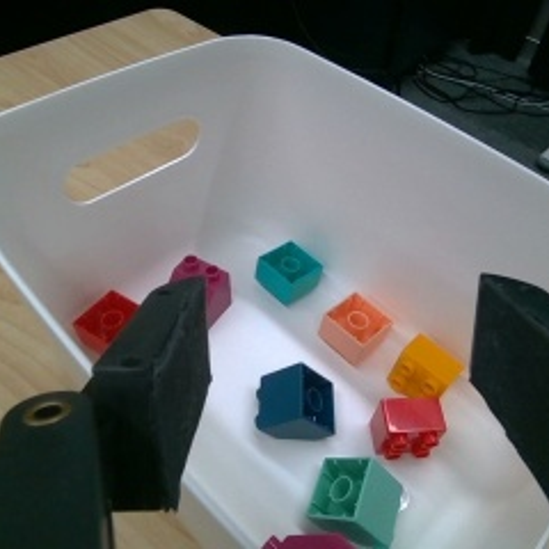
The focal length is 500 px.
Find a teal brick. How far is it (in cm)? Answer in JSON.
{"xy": [291, 271], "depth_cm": 32.0}
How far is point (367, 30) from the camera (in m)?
1.50
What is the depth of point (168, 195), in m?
0.29
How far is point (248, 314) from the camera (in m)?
0.32
